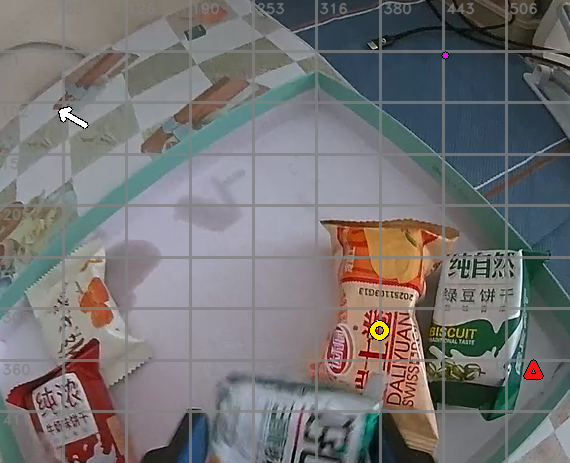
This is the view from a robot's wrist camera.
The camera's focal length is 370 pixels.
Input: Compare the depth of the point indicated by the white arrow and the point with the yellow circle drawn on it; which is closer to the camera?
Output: The point with the yellow circle drawn on it.
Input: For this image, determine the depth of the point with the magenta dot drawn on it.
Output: 0.273 m.
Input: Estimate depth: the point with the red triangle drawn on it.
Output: 0.142 m.
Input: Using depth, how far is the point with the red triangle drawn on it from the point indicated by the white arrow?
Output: 0.441 m.
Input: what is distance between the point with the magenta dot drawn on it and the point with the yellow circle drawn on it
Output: 0.265 m.
